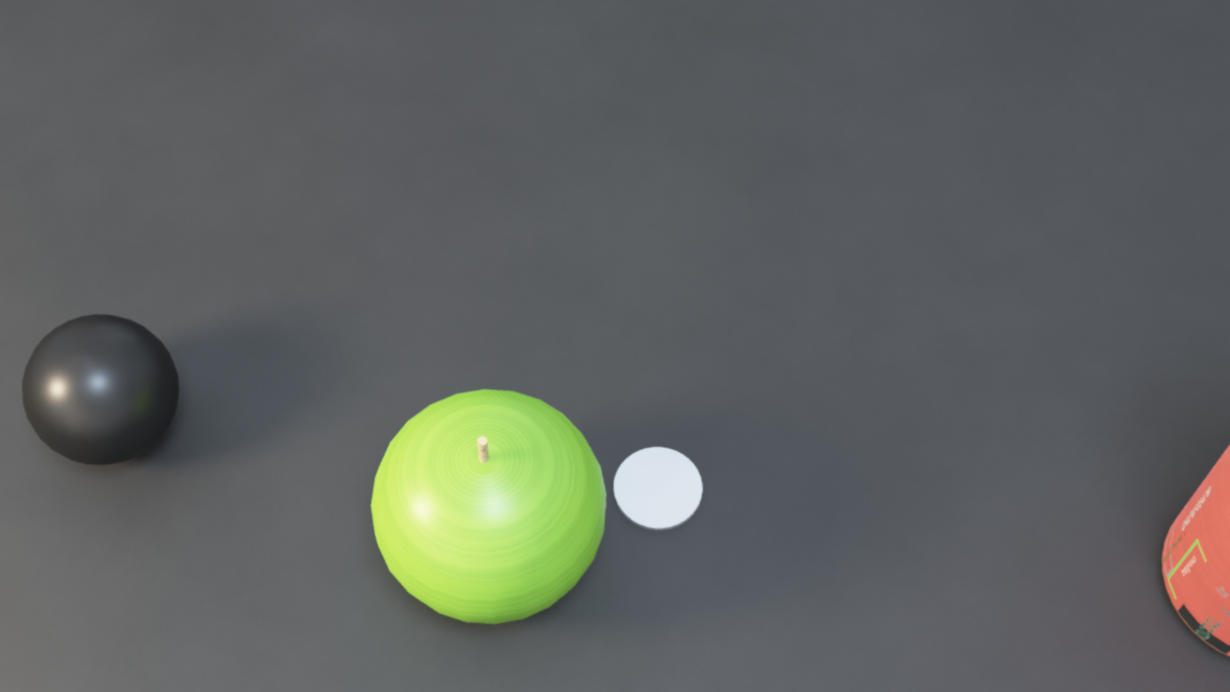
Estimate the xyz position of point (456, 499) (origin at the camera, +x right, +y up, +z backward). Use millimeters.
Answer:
(-40, -39, -442)

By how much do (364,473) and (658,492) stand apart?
0.086m

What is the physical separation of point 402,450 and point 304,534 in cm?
6.0

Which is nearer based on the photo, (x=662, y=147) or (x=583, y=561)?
(x=583, y=561)

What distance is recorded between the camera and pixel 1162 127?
573mm

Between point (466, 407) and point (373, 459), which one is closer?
point (466, 407)

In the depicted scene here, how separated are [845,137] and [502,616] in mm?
206

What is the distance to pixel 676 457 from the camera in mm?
509

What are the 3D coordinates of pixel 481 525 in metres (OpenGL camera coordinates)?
(-0.034, -0.045, -0.441)

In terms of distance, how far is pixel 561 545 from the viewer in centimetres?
44.8

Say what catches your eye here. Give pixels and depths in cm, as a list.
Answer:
- coin [657, 488]: 50.4 cm

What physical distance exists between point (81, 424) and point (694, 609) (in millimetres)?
176

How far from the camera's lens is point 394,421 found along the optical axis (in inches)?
20.29

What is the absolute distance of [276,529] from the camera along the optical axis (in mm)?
498

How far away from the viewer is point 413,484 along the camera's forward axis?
17.60 inches

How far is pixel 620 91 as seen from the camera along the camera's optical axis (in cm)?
57.7

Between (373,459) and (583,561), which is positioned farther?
(373,459)

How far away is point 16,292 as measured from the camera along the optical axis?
1.756ft
